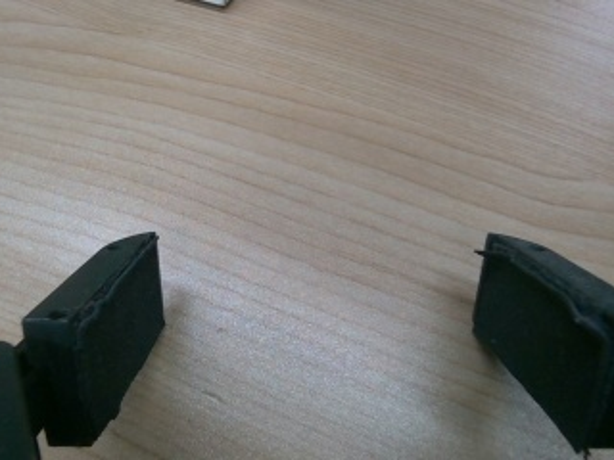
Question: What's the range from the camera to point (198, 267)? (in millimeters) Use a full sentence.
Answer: Relative to the camera, point (198, 267) sits at a depth of 111 millimetres.

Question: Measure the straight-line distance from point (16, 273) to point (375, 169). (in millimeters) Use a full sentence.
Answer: In the real scene, point (16, 273) and point (375, 169) are separated by 105 millimetres, point to point.

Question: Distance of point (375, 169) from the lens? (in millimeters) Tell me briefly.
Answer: The camera's distance to point (375, 169) comes out to 128 millimetres.

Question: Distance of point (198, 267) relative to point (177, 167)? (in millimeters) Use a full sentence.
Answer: The segment joining point (177, 167) and point (198, 267) has a length of 34 millimetres.

